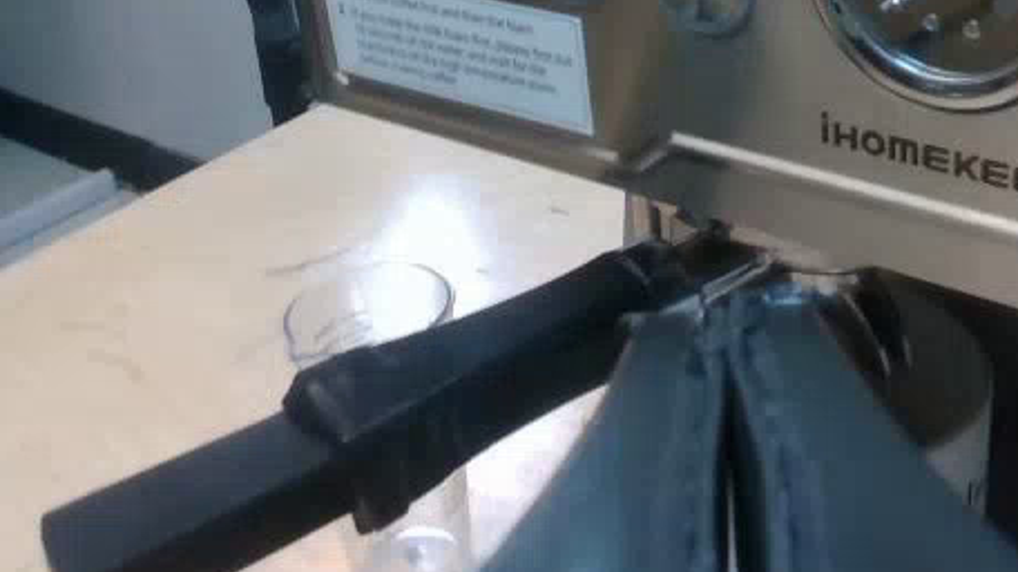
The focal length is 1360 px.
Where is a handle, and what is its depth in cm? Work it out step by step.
Position in the image: (373, 425)
Opposite edges: (336, 359), (402, 513)
Size in pixels = sqrt((402 - 336)^2 + (513 - 359)^2) = 168 px
True size ≈ 3.1 cm
Depth = focal length * true size / size in pixels = 1360 * 3.1 / 168 = 25.1 cm
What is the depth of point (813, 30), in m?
0.228
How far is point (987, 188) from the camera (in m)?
0.221
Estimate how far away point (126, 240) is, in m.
0.692
